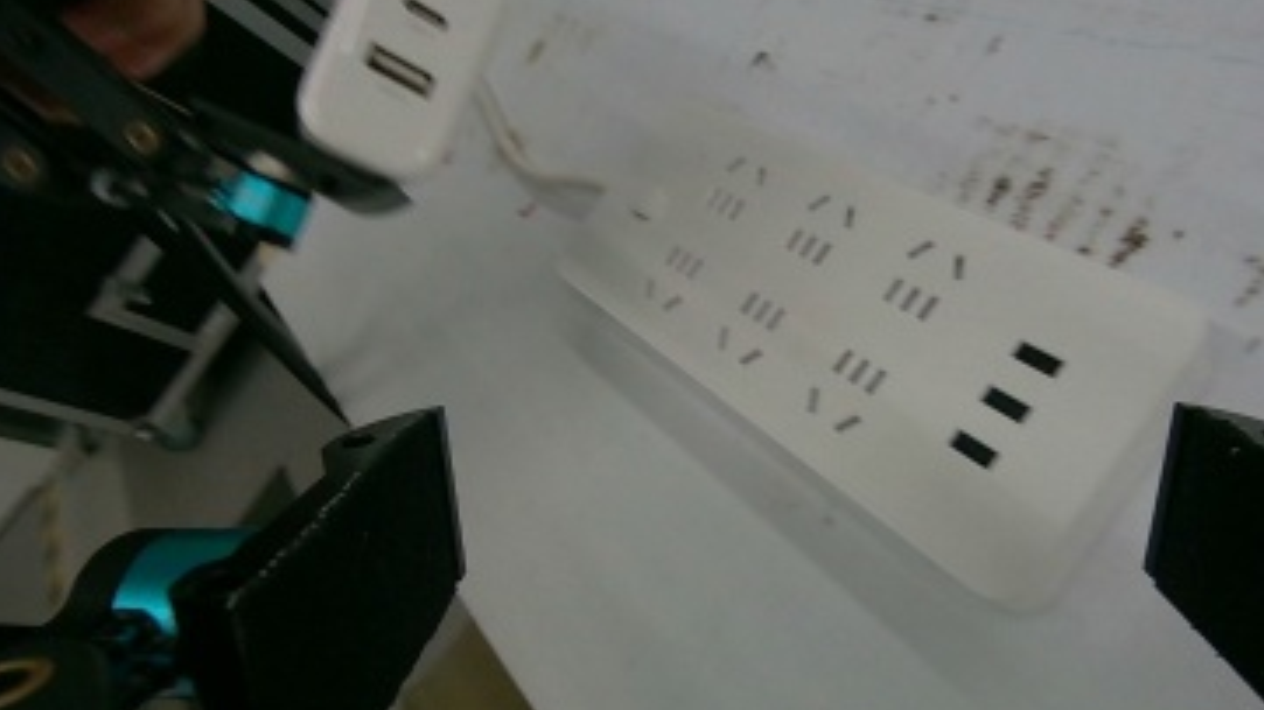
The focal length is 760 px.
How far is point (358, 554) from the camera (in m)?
0.073
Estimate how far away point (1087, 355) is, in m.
0.186
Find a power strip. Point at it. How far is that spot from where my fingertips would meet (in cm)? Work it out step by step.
Where the fingertips would meet: pixel (780, 435), depth ≈ 11.2 cm
Power strip: pixel (961, 365), depth ≈ 20.2 cm
Ahead = object depth - fingertip depth = 20.2 - 11.2 = 9.0 cm
Right of the fingertips ≈ 5.5 cm
Down from the fingertips ≈ -1.3 cm
Total distance = sqrt(ahead^2 + right^2 + down^2) = sqrt(9.0^2 + 5.5^2 + (-1.3)^2) = 10.6 cm
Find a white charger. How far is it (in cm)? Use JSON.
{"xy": [393, 71], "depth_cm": 14.7}
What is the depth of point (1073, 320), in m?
0.191
